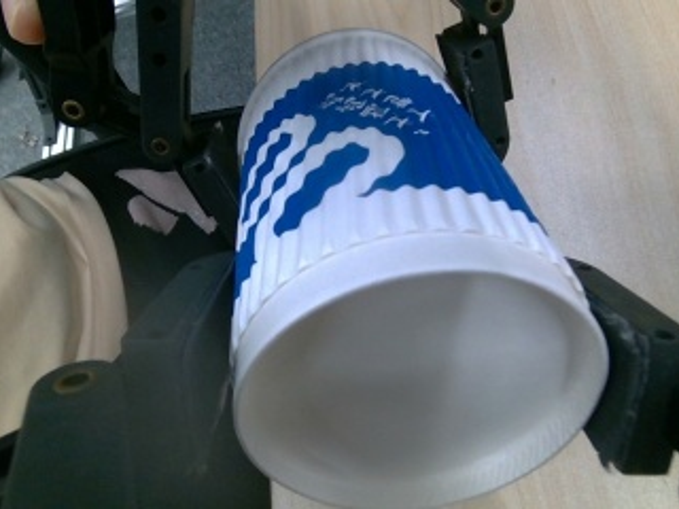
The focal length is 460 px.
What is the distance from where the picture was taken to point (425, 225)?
61mm

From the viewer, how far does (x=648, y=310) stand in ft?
0.243

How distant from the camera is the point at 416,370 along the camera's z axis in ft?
0.230

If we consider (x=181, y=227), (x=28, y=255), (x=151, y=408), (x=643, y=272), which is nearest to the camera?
(x=151, y=408)

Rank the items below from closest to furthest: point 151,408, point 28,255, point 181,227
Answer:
1. point 151,408
2. point 28,255
3. point 181,227

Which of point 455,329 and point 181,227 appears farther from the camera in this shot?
point 181,227

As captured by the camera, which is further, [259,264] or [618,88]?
[618,88]

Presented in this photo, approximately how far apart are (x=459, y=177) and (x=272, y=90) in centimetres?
4.7

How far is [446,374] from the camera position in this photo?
0.071m

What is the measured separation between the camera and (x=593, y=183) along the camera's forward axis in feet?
0.542

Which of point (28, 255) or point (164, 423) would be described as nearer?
point (164, 423)

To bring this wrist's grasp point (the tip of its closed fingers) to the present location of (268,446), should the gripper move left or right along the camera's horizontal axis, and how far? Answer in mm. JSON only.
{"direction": "left", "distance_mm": 21}

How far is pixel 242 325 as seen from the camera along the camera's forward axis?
0.066 metres

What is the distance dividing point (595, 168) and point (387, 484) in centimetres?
14.0

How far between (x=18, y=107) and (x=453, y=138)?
4.741 feet

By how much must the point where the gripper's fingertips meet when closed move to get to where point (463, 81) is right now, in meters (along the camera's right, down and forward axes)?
(0.023, -0.054, 0.008)

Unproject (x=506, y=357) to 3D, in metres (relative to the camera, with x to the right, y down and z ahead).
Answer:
(0.025, 0.016, 0.070)

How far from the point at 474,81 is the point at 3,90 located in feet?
4.880

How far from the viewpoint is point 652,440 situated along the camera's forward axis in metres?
0.071

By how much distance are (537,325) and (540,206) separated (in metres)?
0.114

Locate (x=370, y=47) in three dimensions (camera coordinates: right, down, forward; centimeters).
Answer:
(0.6, -4.3, 9.4)

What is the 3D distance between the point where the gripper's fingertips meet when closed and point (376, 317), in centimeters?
4.9

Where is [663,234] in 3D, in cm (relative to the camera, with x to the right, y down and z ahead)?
(11.0, -0.7, 15.5)

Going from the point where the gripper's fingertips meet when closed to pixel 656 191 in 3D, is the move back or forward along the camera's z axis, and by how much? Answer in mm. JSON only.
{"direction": "forward", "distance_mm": 47}

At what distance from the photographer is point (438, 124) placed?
3.12 inches

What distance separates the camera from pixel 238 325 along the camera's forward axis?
6.7 centimetres

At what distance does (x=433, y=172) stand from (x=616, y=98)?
0.146 metres
